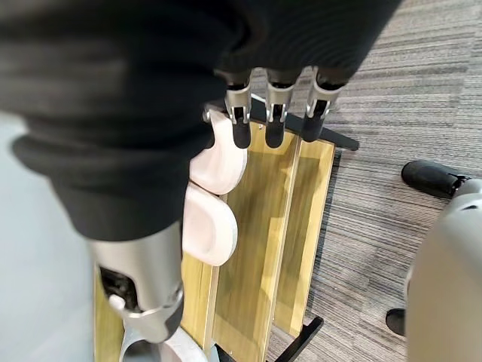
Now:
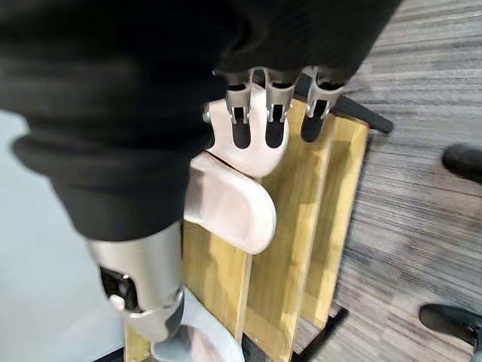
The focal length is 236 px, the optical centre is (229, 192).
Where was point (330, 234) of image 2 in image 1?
[302, 245]
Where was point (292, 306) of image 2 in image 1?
[264, 317]
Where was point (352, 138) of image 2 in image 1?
[321, 155]
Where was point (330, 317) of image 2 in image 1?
[304, 326]
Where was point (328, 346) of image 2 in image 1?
[304, 355]
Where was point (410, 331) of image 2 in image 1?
[379, 336]
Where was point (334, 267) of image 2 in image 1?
[307, 277]
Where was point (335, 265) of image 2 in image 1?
[308, 274]
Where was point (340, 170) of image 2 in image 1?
[311, 185]
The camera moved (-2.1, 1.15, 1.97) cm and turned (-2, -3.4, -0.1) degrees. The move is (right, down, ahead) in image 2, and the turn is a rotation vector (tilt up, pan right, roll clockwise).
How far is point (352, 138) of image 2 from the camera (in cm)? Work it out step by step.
Same point in image 1: (321, 155)
Lens distortion: small
With the camera's turn undone = (321, 155) rotated by (2, 3.4, 0.1) degrees = (338, 146)
Parallax in x = 338 - 352 = -14 px
Pixels from centre = 338 - 229 = 109 px
Depth = (focal length × move right - pixels from centre × move ahead) / parallax = (236 × (-2.1) - 109 × 1.97) / (-14) = (-495.6 - 214.73) / (-14) = -710.33 / (-14) = 50.7 cm
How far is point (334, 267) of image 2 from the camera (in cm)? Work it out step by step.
Same point in image 1: (307, 277)
Lens distortion: small
With the camera's turn undone = (307, 277) rotated by (2, 3.4, 0.1) degrees = (322, 270)
Parallax in x = 322 - 334 = -12 px
Pixels from centre = 322 - 229 = 93 px
Depth = (focal length × move right - pixels from centre × move ahead) / parallax = (236 × (-2.1) - 93 × 1.97) / (-12) = (-495.6 - 183.21) / (-12) = -678.81 / (-12) = 56.6 cm
